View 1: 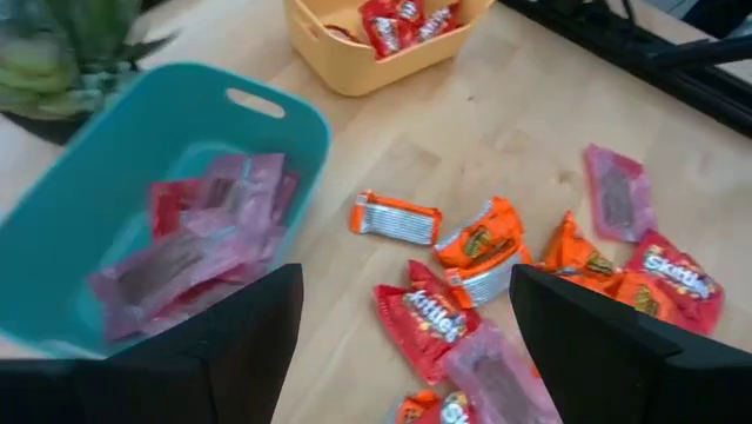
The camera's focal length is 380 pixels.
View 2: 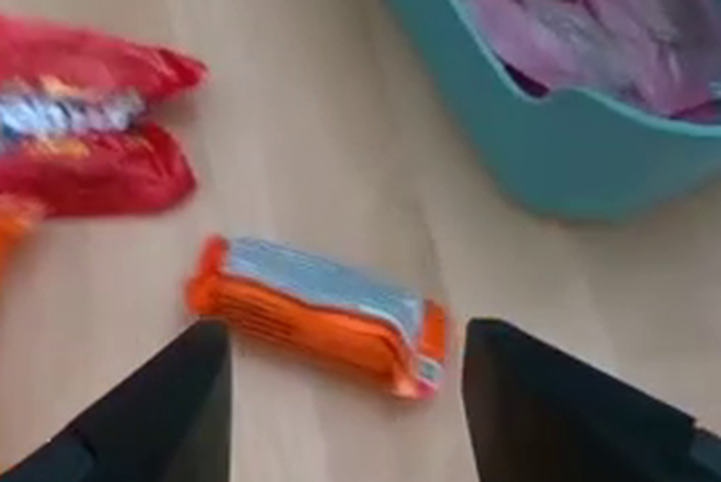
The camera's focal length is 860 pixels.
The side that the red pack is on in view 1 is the right.
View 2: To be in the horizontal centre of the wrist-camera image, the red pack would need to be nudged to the right.
